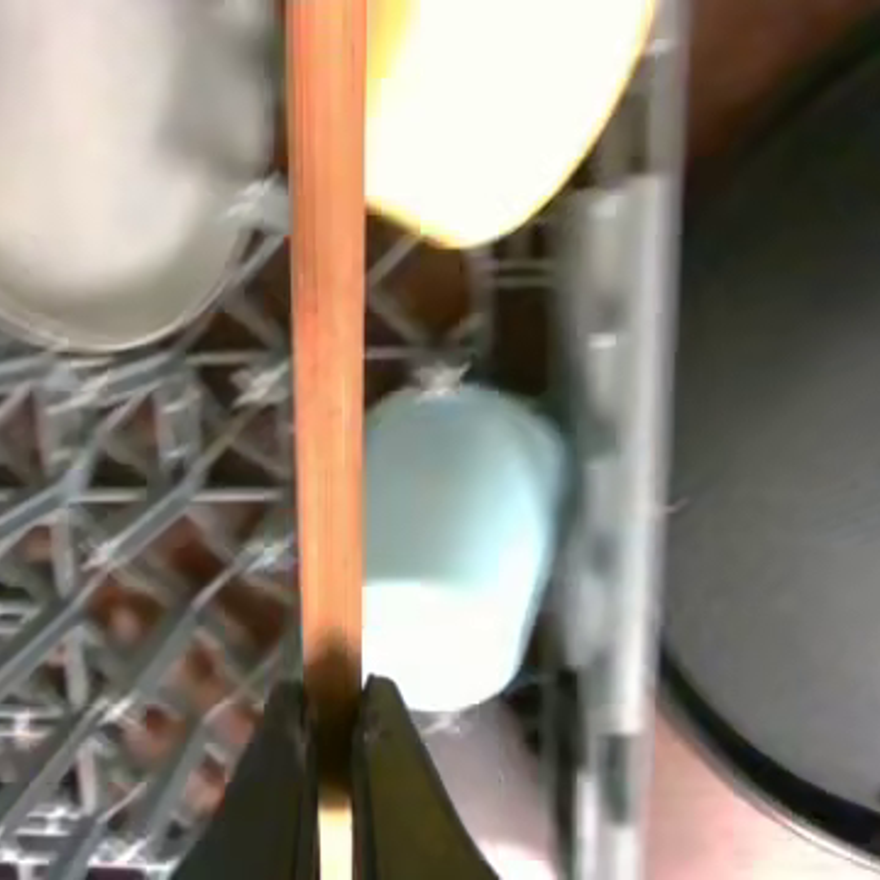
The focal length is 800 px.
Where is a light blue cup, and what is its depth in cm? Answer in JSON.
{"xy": [463, 551], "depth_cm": 22.0}
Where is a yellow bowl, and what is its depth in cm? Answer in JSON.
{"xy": [502, 111], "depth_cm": 18.4}
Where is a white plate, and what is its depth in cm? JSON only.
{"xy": [25, 169], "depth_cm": 20.4}
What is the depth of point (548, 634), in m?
0.323
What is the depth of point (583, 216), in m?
0.250
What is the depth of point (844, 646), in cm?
32.2
